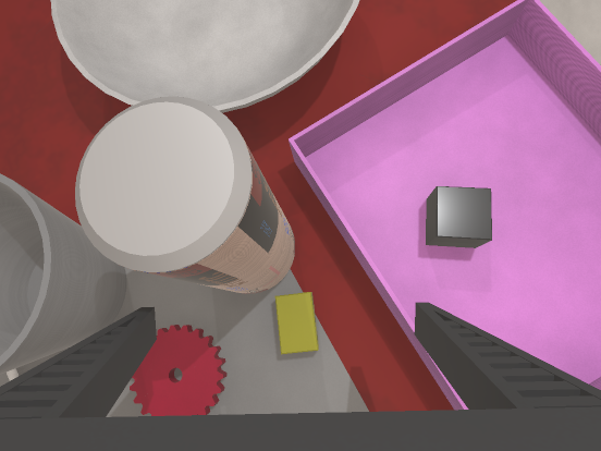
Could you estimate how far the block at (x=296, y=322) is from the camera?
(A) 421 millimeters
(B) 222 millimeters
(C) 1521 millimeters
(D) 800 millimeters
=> B
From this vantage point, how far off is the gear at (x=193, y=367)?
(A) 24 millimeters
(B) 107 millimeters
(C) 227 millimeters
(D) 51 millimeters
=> C
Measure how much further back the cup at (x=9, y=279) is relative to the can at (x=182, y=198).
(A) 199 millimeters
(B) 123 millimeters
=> B
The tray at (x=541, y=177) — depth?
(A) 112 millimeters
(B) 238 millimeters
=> B
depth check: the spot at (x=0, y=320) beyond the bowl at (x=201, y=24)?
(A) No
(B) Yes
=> A
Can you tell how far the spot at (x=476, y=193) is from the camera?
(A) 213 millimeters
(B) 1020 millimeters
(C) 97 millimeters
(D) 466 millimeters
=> A
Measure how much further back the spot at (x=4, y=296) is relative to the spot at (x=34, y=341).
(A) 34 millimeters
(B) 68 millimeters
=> B
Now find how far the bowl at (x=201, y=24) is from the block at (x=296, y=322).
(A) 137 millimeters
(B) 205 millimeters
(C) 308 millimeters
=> B
